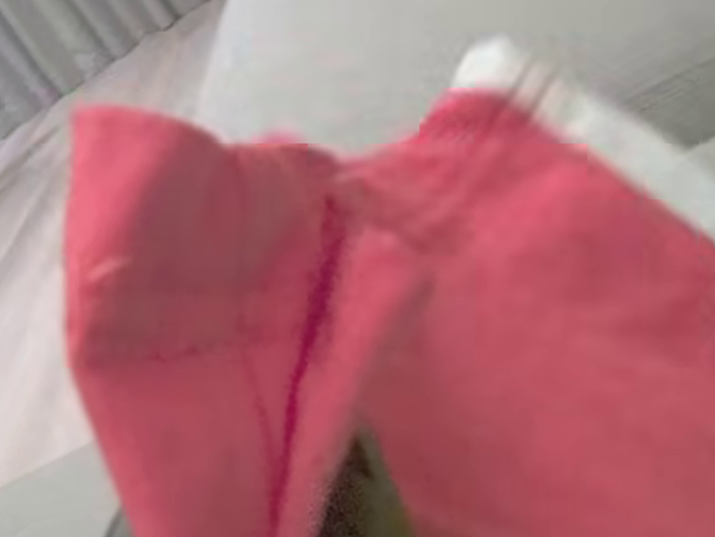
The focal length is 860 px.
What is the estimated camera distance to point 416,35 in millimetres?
645

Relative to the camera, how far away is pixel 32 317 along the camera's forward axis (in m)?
1.761

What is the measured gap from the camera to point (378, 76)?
0.626 m

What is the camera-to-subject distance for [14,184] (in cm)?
286.0

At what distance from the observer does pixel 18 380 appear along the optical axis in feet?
5.083
